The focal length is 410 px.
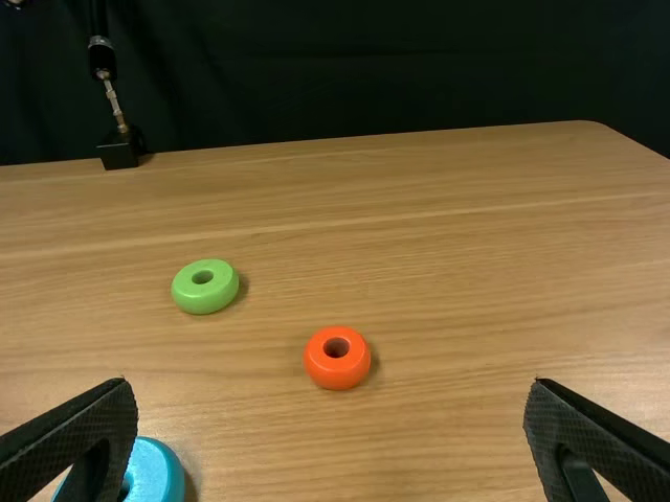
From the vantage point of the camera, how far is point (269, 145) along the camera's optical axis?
589 mm

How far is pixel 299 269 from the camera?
0.361 meters

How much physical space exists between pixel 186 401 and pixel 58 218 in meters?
0.320

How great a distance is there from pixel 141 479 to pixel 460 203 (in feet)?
1.228

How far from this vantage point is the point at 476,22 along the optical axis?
610 millimetres

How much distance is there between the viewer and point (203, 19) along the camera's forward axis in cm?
60.6

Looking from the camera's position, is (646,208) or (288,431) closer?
(288,431)

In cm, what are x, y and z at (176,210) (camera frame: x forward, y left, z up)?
(45.5, 17.0, 4.7)

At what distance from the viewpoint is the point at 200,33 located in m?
0.617

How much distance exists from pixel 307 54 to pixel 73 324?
51.4 cm

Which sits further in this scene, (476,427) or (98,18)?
(98,18)

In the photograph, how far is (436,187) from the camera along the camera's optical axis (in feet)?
1.534

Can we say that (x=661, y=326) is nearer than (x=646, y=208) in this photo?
Yes

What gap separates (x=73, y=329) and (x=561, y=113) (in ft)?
2.510

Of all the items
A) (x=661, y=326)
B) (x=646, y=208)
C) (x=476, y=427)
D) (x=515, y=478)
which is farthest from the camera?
(x=646, y=208)

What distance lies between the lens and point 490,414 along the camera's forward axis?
242mm

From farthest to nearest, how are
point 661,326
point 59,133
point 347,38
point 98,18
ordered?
point 59,133, point 347,38, point 98,18, point 661,326

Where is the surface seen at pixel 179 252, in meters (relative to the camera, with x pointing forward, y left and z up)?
(0.390, 0.143, 0.000)

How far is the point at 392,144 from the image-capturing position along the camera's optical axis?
1.878 ft

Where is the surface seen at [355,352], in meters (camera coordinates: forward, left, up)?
(0.257, -0.017, -0.063)

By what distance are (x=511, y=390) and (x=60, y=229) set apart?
18.02 inches

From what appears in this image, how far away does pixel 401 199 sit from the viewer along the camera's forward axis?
1.480 ft

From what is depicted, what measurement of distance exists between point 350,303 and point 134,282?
7.54 inches
